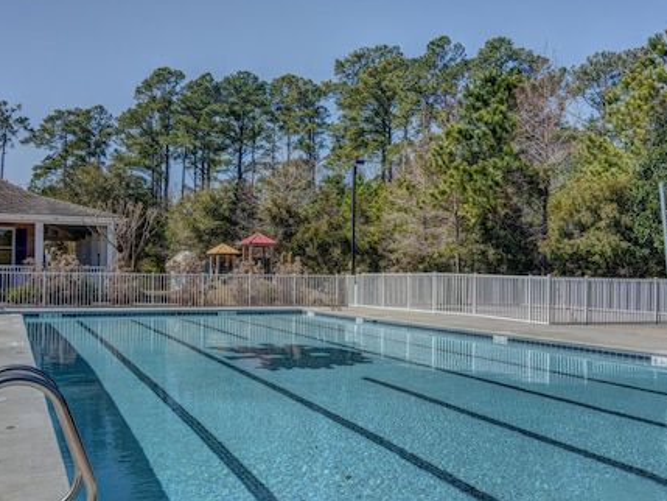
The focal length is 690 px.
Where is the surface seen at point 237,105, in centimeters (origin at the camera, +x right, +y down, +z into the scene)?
(-629, -950, 4516)

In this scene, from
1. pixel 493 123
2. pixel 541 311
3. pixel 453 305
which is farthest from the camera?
pixel 493 123

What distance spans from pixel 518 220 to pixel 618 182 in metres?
3.47

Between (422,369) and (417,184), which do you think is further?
(417,184)

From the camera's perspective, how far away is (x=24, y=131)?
5438 centimetres

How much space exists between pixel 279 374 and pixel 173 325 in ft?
25.5

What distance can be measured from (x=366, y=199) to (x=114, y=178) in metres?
15.7

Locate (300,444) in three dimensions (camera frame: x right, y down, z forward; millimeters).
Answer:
(-296, 1759, 6221)

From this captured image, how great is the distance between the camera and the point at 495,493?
4.87m

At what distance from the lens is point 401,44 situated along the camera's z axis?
4320cm

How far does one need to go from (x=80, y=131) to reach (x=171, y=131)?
8075mm

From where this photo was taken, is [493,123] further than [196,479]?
Yes

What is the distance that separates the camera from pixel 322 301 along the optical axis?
23.0m

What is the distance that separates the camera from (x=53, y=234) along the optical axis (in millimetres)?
31163

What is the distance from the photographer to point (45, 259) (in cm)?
2629

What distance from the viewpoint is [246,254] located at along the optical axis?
29.7 metres

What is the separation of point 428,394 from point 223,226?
85.7 ft

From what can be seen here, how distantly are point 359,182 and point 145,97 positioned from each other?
19.4 meters

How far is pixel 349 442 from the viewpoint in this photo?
6267mm

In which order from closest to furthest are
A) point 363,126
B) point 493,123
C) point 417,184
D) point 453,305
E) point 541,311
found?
point 541,311 < point 453,305 < point 493,123 < point 417,184 < point 363,126

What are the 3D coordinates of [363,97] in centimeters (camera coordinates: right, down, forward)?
(174, -900, 4051)

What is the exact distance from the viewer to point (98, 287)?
20857 mm

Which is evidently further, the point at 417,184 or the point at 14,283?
the point at 417,184
